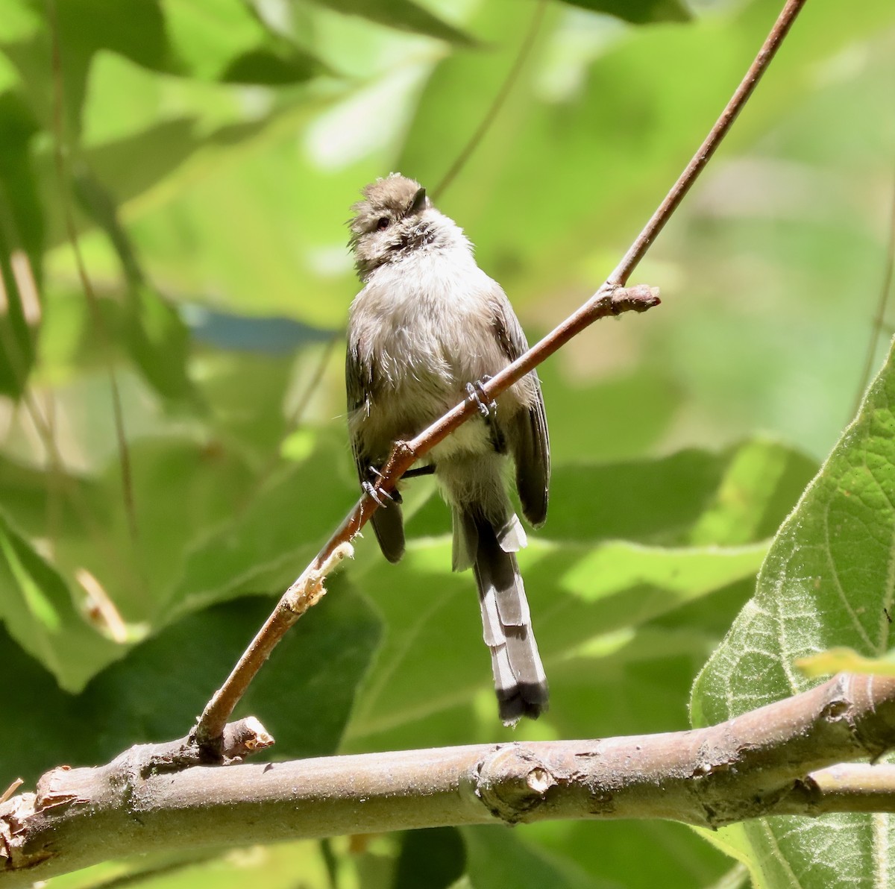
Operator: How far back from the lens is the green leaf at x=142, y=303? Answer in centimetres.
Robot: 35.7 cm
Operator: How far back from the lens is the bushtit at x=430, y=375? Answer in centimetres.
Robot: 34.3 cm
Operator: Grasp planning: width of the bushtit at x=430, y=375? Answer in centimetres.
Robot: 3.9 cm
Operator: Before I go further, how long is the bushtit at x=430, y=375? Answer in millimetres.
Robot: 114 mm
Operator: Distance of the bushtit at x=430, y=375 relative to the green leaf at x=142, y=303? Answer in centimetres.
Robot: 6.4 cm
